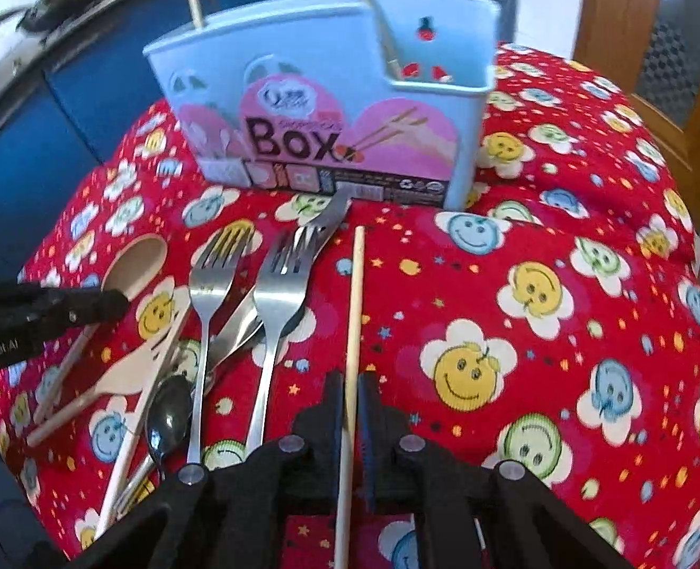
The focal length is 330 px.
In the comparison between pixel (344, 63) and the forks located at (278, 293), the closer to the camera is pixel (344, 63).
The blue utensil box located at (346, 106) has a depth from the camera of 0.132 m.
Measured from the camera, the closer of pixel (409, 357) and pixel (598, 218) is pixel (409, 357).
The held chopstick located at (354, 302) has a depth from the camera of 0.138 m.
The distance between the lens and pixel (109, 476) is 0.109 m.
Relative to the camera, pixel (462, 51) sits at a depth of 0.135 m.
